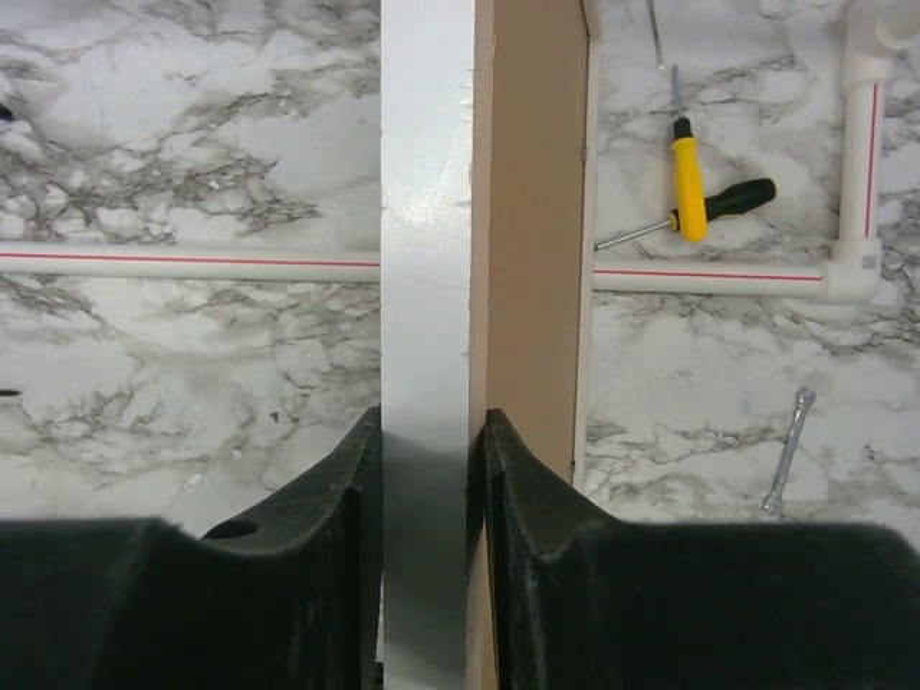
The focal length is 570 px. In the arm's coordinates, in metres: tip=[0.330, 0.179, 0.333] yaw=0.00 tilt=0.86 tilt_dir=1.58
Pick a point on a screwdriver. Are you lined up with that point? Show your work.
Screwdriver: at (692, 204)
Spot straight below the gripper: (442, 422)
Error right in the picture ~ 0.176 m
Error up in the picture ~ 0.125 m
Picture right, in the arm's axes = (cos(yaw), sin(yaw)) = (cos(0.00), sin(0.00)) = (1.000, 0.000)
Picture up, in the arm's axes = (-sin(yaw), cos(yaw)) = (0.000, 1.000)
Move = error right * picture right + error up * picture up = 0.176 * (1.000, 0.000) + 0.125 * (0.000, 1.000) = (0.176, 0.125) m
Target = tip + move = (0.330, 0.179) + (0.176, 0.125) = (0.506, 0.304) m
Distance to move = sqrt(0.176**2 + 0.125**2) = 0.216 m
Lined up (within 0.02 m)? 0.216 >= 0.02, so no
